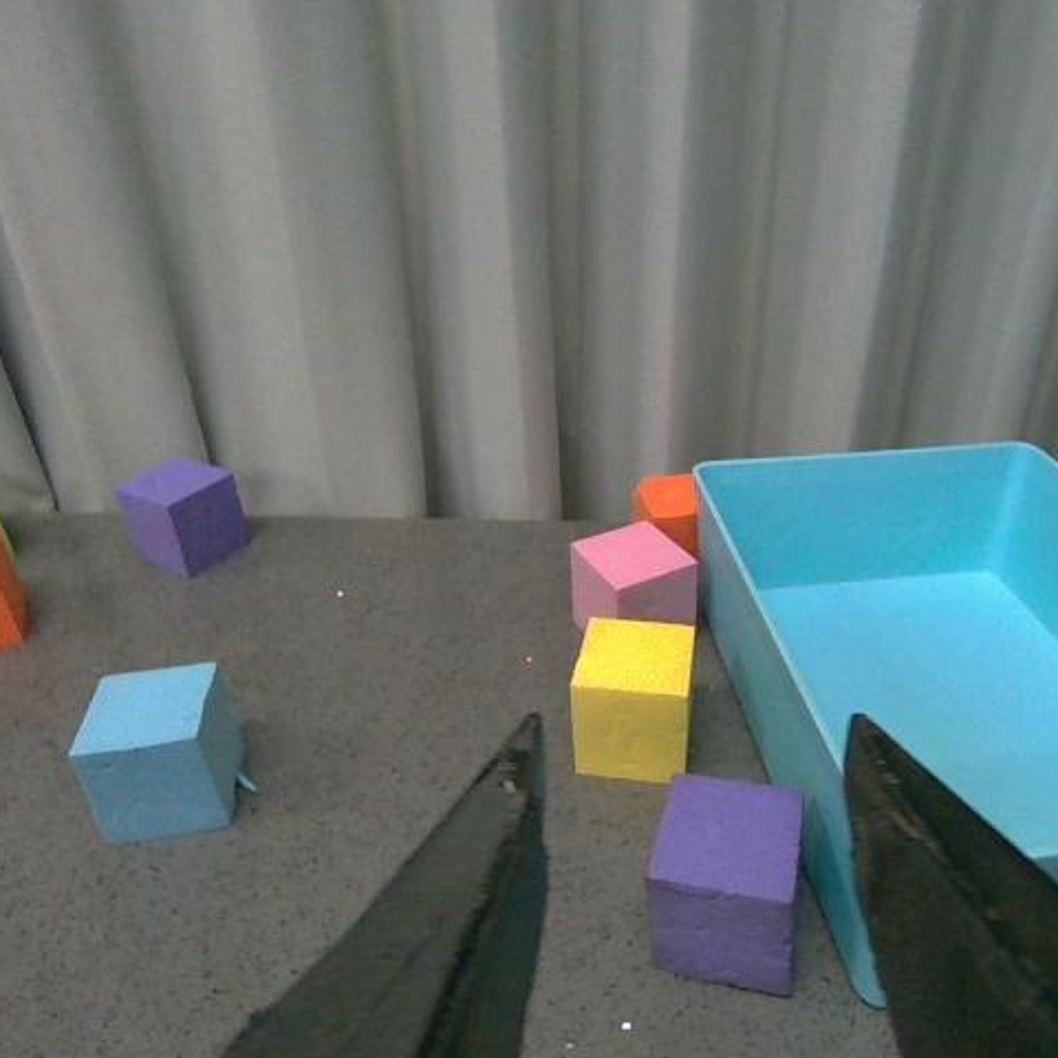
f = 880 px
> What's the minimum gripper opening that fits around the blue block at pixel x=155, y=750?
8.5 cm or so.
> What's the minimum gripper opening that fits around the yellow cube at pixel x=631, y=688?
5.9 cm or so.
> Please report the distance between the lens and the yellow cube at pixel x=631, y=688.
Approximately 42.8 cm.
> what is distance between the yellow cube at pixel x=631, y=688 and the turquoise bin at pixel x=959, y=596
Just about 30.1 cm.
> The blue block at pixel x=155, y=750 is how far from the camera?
Somewhere near 40.6 cm.
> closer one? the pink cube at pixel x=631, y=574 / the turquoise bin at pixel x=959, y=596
The pink cube is closer to the camera.
